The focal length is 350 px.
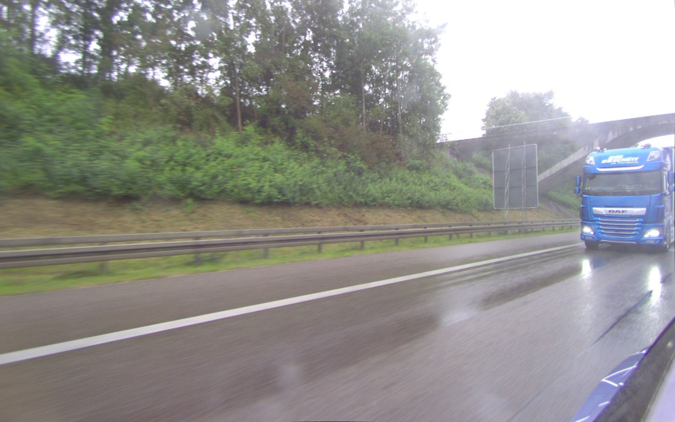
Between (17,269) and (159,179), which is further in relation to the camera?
(159,179)

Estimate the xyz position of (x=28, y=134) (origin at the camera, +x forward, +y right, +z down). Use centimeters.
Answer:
(1177, -1027, -236)

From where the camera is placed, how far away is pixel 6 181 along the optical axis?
9922 mm

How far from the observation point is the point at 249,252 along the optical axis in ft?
38.4

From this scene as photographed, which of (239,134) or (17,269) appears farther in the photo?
(239,134)

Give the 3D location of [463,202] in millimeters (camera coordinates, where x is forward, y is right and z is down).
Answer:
(26363, 9856, -319)

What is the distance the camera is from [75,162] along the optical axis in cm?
1144

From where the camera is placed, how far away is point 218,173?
14.8 meters

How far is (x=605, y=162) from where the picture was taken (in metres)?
13.4

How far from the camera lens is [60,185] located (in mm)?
10741

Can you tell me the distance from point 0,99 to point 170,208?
242 inches

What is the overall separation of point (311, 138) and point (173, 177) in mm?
10585

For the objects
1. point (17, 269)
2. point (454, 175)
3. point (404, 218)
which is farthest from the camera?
point (454, 175)

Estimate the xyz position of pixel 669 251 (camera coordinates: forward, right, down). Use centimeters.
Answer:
(1253, 1206, 155)

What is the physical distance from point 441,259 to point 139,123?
47.0ft

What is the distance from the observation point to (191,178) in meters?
13.5

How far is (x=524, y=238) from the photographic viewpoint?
18370 millimetres

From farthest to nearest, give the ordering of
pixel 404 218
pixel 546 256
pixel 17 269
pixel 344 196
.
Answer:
pixel 404 218 → pixel 344 196 → pixel 546 256 → pixel 17 269

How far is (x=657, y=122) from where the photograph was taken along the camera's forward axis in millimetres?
34009

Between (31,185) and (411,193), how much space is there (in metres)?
17.3

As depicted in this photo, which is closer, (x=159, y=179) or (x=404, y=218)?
(x=159, y=179)

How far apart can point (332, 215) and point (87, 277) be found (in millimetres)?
11208

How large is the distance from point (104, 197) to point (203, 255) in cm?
500
